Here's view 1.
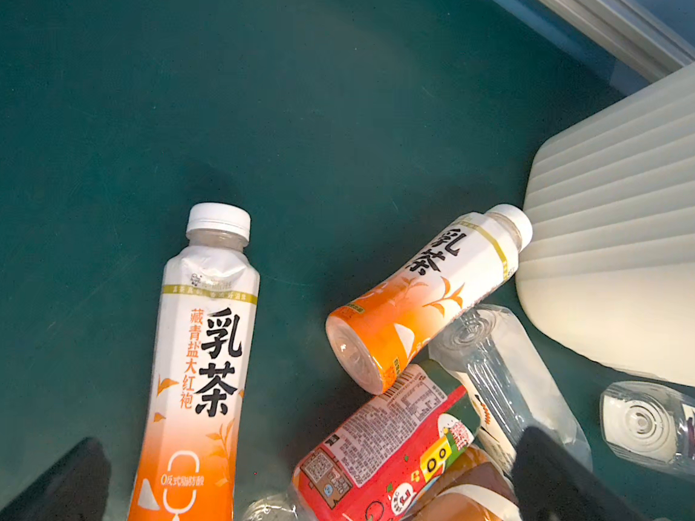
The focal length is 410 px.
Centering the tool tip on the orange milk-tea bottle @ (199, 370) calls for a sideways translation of 2.3 inches left.
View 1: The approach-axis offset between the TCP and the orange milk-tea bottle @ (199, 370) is 4.1 inches.
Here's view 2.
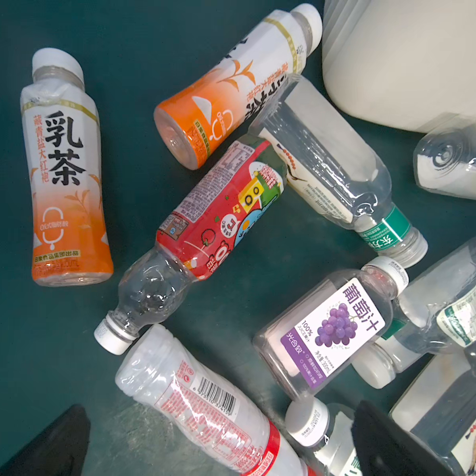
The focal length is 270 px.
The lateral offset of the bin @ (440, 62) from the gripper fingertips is 7.3 inches right.
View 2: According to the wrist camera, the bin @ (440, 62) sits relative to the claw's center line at 4.9 inches up.
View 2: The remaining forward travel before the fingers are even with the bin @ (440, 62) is 7.8 inches.
